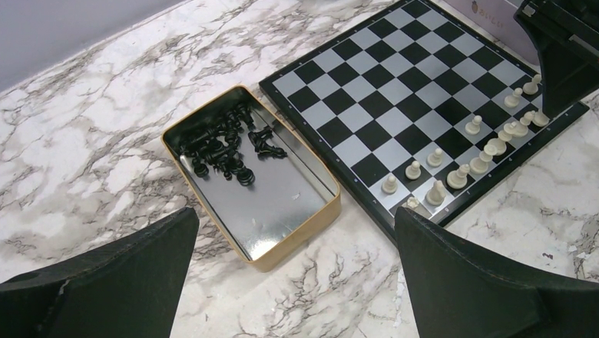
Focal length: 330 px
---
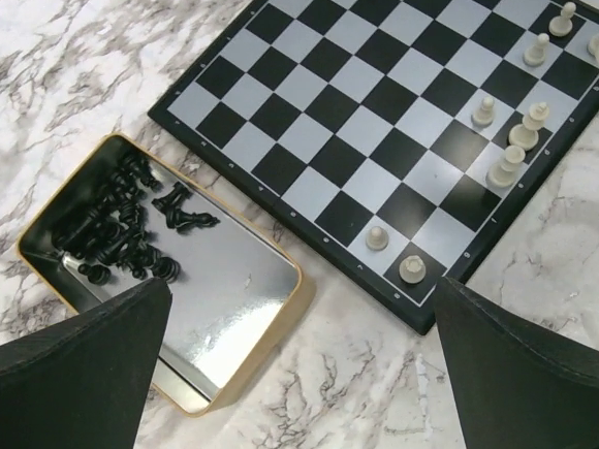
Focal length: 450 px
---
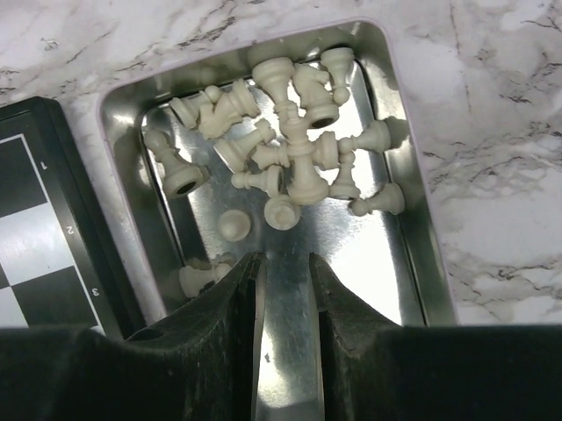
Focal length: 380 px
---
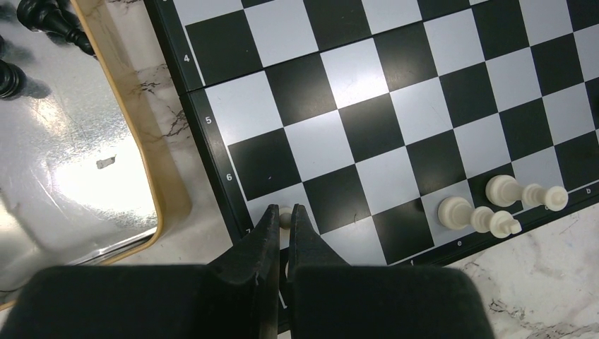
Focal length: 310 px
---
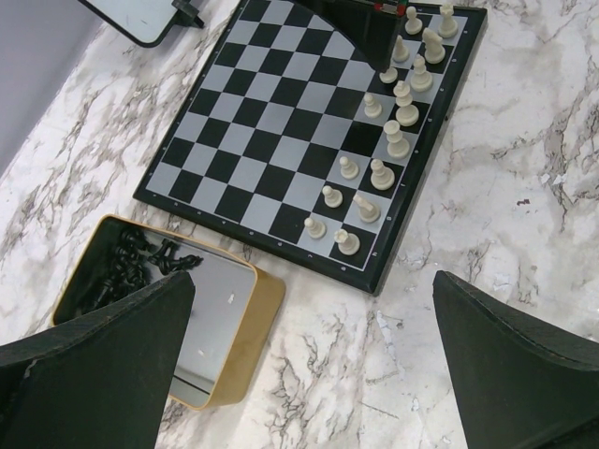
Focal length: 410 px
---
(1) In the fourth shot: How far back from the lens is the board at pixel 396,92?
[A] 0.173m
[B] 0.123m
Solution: [A]
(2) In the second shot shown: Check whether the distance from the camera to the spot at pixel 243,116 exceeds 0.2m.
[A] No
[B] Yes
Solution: [B]
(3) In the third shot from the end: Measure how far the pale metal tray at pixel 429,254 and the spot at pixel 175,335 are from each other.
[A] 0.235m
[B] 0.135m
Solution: [B]
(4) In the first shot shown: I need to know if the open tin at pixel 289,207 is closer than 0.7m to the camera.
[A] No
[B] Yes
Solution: [B]
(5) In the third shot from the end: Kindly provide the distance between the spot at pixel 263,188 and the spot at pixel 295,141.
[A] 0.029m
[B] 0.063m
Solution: [A]
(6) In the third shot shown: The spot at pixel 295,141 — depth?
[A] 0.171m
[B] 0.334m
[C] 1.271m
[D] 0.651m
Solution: [A]
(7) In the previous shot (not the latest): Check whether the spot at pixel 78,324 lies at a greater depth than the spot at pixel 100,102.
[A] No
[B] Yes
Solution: [A]
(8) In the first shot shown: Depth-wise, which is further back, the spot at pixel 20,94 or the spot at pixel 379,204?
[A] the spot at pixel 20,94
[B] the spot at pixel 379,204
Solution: [A]
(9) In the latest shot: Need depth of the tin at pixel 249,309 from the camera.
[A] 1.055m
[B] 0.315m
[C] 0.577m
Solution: [B]
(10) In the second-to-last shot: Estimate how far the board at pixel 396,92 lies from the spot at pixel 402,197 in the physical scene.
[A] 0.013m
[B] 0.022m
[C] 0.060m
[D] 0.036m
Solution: [C]
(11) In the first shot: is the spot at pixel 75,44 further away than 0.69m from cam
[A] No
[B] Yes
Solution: [A]
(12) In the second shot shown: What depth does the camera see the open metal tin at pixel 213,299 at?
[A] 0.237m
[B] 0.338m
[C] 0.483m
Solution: [B]
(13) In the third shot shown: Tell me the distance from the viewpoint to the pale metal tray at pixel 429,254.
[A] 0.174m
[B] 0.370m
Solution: [A]
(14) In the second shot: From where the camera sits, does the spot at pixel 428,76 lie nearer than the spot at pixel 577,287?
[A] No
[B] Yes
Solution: [A]
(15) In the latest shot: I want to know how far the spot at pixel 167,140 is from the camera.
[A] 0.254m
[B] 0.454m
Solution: [B]
